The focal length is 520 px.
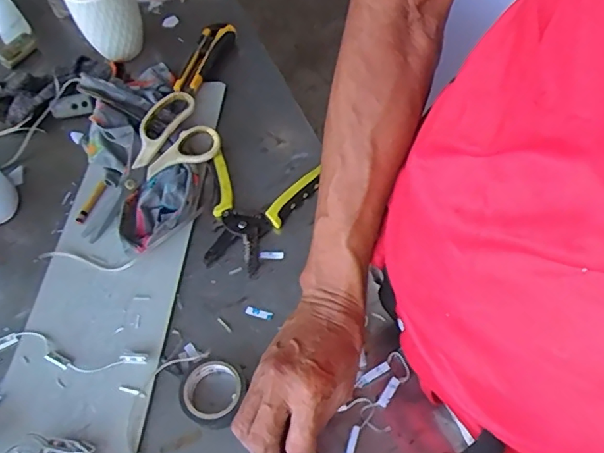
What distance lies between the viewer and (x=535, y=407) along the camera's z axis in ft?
0.876

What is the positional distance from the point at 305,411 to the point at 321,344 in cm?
4.8

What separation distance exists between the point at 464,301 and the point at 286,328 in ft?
0.572

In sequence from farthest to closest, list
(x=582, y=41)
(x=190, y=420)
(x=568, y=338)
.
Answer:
(x=190, y=420) → (x=568, y=338) → (x=582, y=41)

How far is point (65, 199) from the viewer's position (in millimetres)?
575

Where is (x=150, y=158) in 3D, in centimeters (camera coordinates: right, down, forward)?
(-16.5, -7.4, 56.7)

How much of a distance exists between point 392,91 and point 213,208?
0.242 m

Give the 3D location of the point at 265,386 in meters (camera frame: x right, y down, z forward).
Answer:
(-0.026, 0.117, 0.380)

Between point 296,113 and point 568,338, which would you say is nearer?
point 568,338

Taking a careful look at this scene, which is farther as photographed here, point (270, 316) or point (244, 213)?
point (244, 213)

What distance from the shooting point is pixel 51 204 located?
0.587 meters

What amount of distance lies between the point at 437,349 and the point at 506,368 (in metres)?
0.053

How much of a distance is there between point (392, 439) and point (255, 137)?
1.176 ft

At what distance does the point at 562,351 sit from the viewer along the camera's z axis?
0.246 m

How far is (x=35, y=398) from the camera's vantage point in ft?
1.494

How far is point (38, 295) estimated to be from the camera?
0.514 meters

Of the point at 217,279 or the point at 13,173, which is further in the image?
the point at 13,173

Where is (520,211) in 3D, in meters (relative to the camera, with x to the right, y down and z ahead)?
(0.104, -0.007, 0.248)

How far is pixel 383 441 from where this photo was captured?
0.420m

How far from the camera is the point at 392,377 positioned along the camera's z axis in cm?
43.9

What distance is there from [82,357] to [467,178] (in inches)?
14.85

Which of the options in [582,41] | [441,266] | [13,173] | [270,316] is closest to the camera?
[582,41]

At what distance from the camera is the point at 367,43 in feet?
1.253
